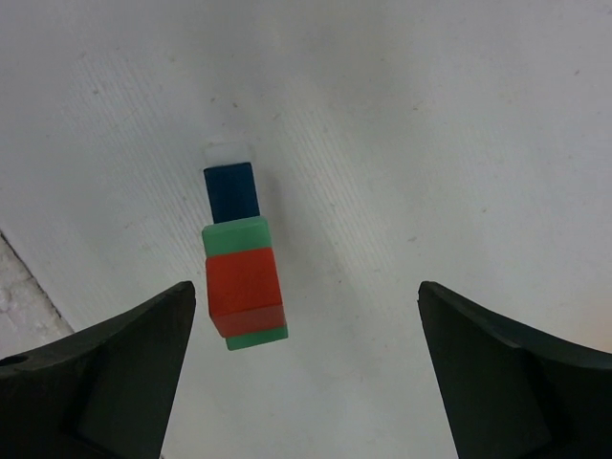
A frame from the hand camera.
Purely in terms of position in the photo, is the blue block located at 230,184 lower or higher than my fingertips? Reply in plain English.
In the photo, the blue block located at 230,184 appears higher than the fingertips.
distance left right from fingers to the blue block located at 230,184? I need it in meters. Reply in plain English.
0.049 m left, roughly.
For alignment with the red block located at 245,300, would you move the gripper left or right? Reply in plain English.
The answer is left.
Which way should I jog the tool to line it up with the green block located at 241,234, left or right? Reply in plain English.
Left!
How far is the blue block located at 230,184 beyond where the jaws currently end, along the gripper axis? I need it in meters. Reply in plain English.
Approx. 0.089 m.
